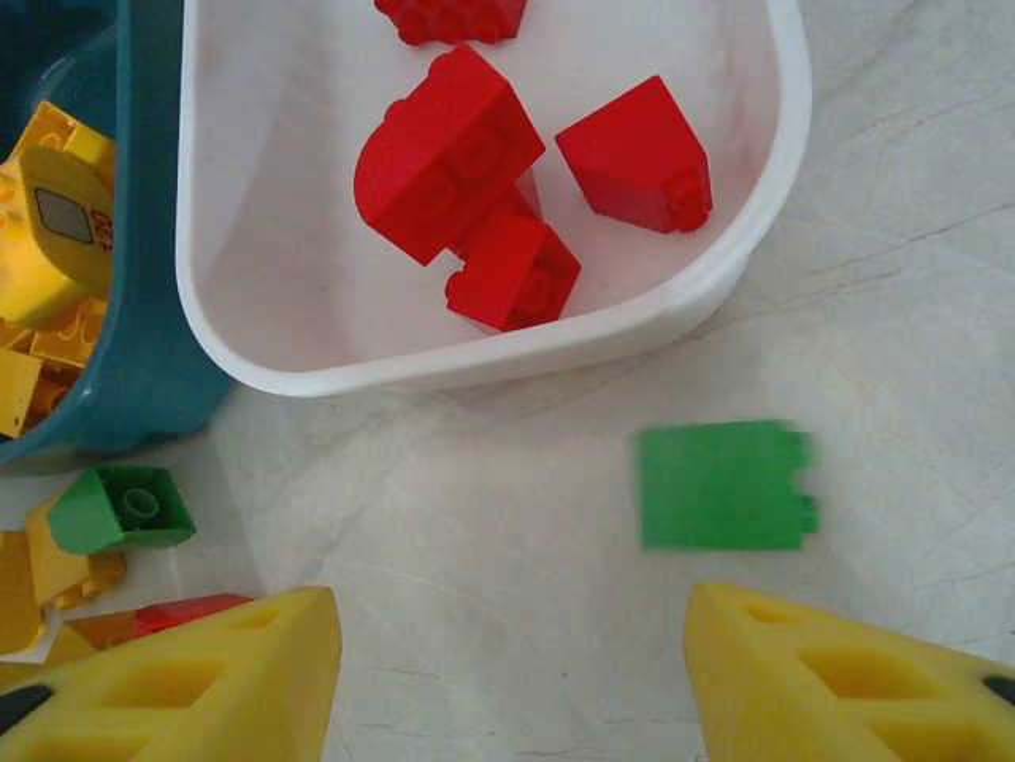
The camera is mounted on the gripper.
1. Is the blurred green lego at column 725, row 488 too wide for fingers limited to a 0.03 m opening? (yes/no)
Yes.
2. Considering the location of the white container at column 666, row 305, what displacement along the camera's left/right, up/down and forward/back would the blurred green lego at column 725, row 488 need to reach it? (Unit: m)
0.026 to the left; 0.042 up; 0.040 back
